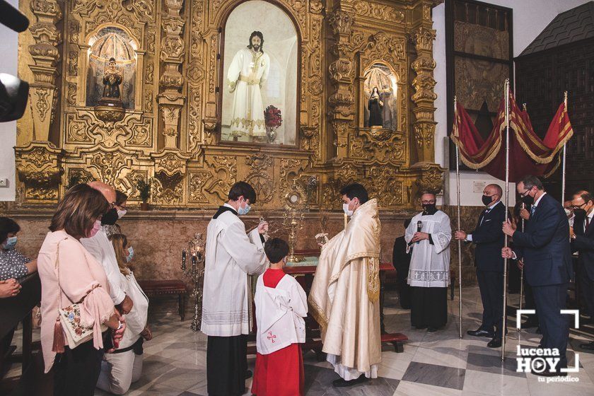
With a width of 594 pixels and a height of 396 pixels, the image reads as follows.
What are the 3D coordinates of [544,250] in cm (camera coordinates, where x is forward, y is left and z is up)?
(461, -257, -55)

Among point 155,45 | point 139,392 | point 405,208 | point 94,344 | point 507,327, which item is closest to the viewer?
point 94,344

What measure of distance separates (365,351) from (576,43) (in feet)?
28.9

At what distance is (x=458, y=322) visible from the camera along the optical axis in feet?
21.8

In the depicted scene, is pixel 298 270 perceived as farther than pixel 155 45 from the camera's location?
No

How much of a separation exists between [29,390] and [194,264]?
3168 mm

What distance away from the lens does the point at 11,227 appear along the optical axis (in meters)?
4.17

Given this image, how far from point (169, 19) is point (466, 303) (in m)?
7.13

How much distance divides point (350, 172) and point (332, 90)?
5.49 feet

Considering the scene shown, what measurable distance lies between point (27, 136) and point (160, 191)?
211 centimetres

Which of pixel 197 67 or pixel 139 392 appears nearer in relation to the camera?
pixel 139 392

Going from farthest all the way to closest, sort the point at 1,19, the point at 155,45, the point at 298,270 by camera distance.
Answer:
the point at 155,45 → the point at 298,270 → the point at 1,19

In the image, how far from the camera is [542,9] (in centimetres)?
1070

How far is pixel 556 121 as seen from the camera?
18.2ft

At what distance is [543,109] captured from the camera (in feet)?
32.5

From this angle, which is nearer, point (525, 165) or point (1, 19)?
point (1, 19)

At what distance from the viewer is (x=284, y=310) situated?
11.8ft

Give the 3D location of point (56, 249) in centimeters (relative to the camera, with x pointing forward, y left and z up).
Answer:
(252, 136, -29)

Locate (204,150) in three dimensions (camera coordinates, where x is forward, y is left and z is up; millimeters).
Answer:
(7766, 1609, 820)

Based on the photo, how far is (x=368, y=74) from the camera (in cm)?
901

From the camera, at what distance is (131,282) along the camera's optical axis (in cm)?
400

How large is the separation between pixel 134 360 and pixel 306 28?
675 centimetres

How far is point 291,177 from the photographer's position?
27.5ft
